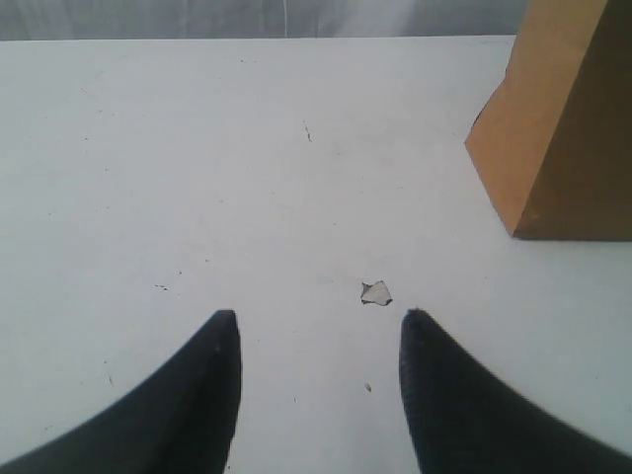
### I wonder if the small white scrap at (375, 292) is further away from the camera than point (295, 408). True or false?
true

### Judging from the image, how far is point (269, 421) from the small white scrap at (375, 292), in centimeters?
~11.8 cm

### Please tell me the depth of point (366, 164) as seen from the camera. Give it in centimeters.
~47.1 cm

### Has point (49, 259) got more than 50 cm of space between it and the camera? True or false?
false

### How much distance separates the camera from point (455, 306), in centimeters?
~33.4 cm

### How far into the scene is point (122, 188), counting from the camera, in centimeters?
~42.6 cm

